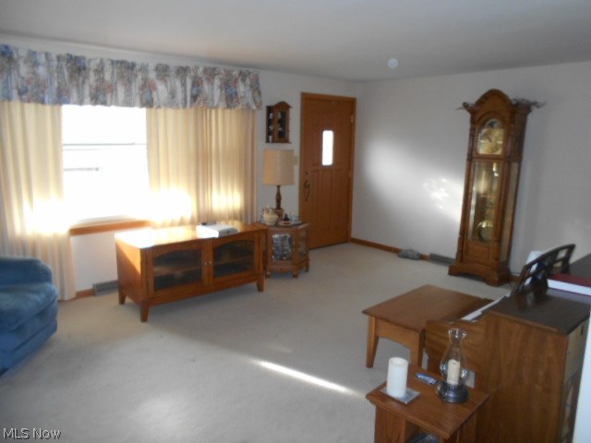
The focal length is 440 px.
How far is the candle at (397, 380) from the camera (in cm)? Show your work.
Edge pixels: (398, 356), (395, 398)
True span ≈ 16.9 cm
Span in pixels = √((398 − 395)² + (398 − 356)²) = 42 px
Depth = focal length × true span / span in pixels = 440 × 16.9 / 42 = 177.0 cm
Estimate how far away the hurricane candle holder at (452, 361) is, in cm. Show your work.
Edge pixels: (451, 328), (453, 403)
True span ≈ 29.8 cm
Span in pixels = √((453 − 451)² + (403 − 328)²) = 75 px
Depth = focal length × true span / span in pixels = 440 × 29.8 / 75 = 174.8 cm
